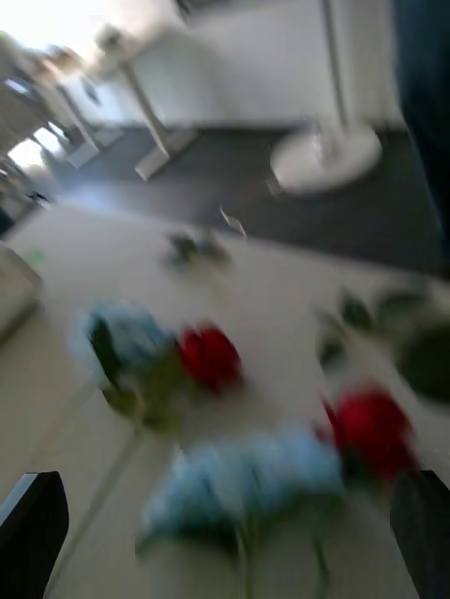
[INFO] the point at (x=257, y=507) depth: 0.287m.
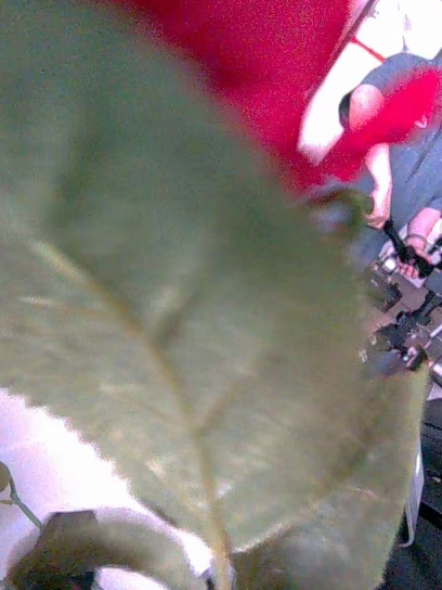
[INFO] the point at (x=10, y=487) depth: 0.439m.
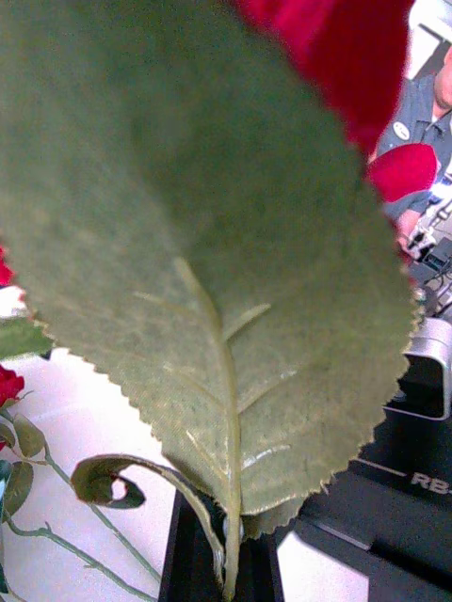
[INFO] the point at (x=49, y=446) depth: 0.456m.
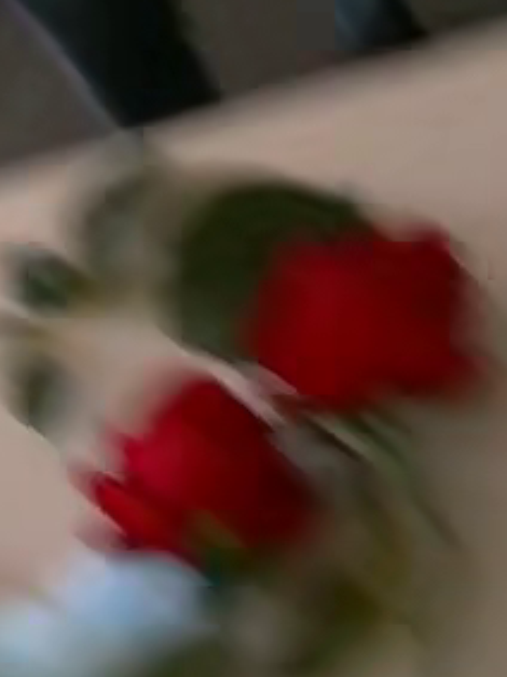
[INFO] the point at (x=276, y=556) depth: 0.361m.
